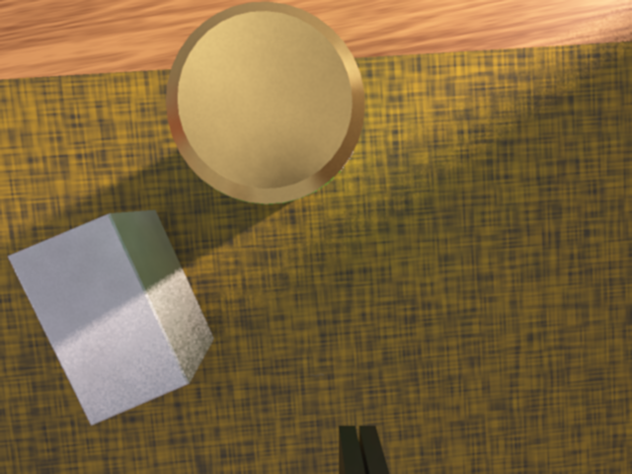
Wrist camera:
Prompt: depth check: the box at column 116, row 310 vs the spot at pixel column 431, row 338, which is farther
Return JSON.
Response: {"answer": "spot at pixel column 431, row 338"}

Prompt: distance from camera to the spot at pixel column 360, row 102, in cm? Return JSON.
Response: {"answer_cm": 12.3}

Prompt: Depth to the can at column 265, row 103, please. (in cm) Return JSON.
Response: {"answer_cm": 11.9}

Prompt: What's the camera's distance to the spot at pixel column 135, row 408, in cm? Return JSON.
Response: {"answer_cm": 25.9}

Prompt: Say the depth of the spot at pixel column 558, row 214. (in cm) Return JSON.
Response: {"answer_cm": 26.3}

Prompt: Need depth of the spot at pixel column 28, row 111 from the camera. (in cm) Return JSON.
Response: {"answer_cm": 24.3}

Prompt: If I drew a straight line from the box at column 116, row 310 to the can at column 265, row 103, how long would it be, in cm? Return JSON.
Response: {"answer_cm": 11.9}

